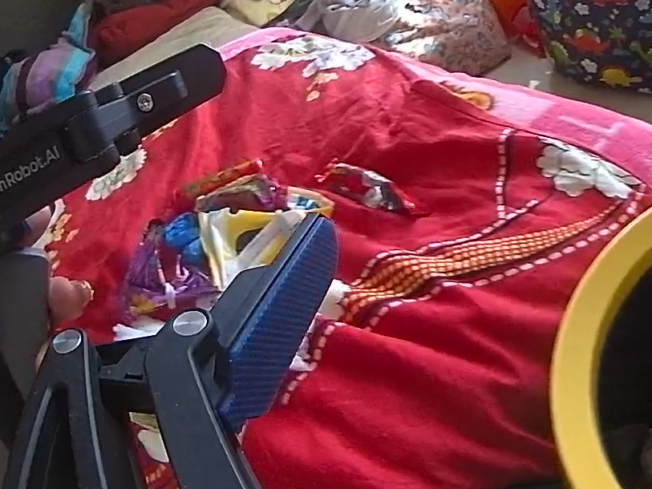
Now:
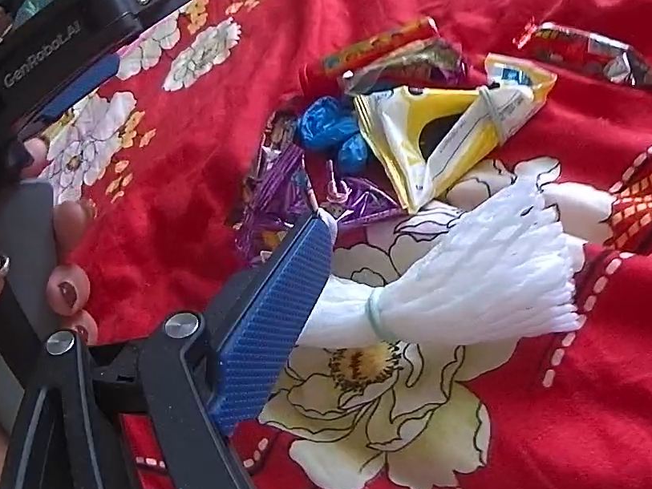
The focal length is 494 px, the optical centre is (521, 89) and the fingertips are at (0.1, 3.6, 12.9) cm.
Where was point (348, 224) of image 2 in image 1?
[183, 295]
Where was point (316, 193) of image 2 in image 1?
[165, 274]
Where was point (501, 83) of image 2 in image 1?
[292, 208]
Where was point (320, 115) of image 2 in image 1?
[181, 224]
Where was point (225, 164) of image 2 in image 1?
[120, 256]
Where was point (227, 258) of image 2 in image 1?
[116, 318]
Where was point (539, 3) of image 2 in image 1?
[343, 146]
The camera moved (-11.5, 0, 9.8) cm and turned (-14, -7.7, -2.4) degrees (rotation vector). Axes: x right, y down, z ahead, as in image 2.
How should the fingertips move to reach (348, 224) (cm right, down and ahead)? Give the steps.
In image 1: (183, 295)
Lens distortion: too large to triangulate
Estimated depth ≈ 20.4 cm
Right of the camera ≈ -7.7 cm
Down from the camera ≈ 6.0 cm
From the fingertips = (right, down, depth) - fingertips = (-7.7, 6.0, 20.4) - (0.1, 3.6, 12.9) = (-7.8, 2.4, 7.5) cm
Between the fingers? no
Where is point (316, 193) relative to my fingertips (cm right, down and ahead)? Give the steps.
In image 1: (165, 274)
Lens distortion: too large to triangulate
Estimated depth ≈ 21.8 cm
Right of the camera ≈ -9.8 cm
Down from the camera ≈ 5.0 cm
From the fingertips = (right, down, depth) - fingertips = (-9.8, 5.0, 21.8) - (0.1, 3.6, 12.9) = (-9.9, 1.4, 8.9) cm
Between the fingers? no
